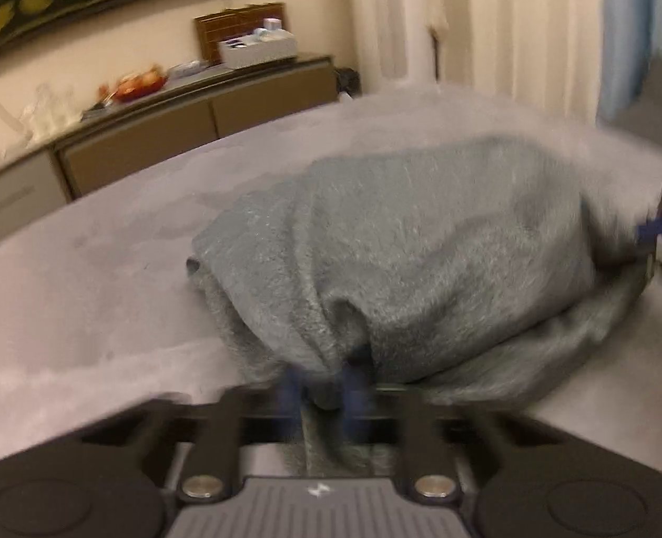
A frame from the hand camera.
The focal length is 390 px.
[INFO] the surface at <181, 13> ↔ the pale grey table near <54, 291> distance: 161.2cm
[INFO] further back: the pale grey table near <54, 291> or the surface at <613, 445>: the pale grey table near <54, 291>
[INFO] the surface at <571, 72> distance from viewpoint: 126.4cm
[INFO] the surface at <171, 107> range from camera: 128.6cm
